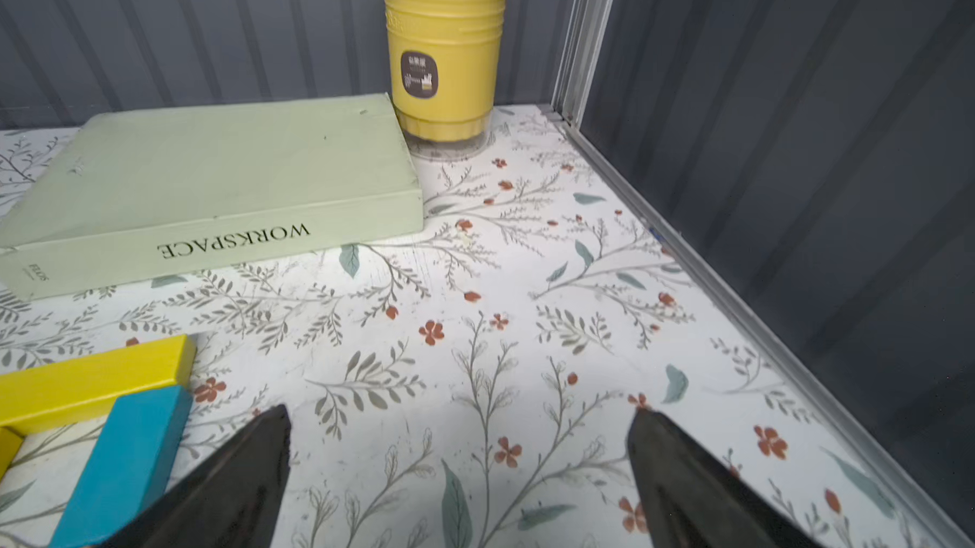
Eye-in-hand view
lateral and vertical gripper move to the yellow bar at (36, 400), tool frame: left by 8.4 inches, then down by 2.6 inches
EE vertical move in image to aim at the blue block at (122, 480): down
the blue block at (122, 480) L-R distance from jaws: left by 5.9 inches
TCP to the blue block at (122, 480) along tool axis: 1.2 inches
